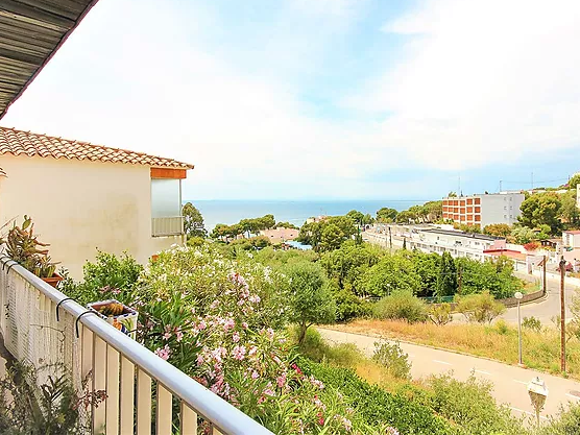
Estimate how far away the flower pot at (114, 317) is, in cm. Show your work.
Opposite edges: (86, 304), (135, 333)
Actual span: about 26.8 cm
Span in pixels = sqrt((135 - 86)^2 + (333 - 304)^2) = 57 px
Focal length: about 370 px
Depth = focal length * actual span / span in pixels = 370 * 26.8 / 57 = 174.0 cm
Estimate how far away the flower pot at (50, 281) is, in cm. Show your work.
Opposite edges: (41, 277), (57, 287)
Actual span: about 12.4 cm
Span in pixels = sqrt((57 - 41)^2 + (287 - 277)^2) = 19 px
Depth = focal length * actual span / span in pixels = 370 * 12.4 / 19 = 241.5 cm
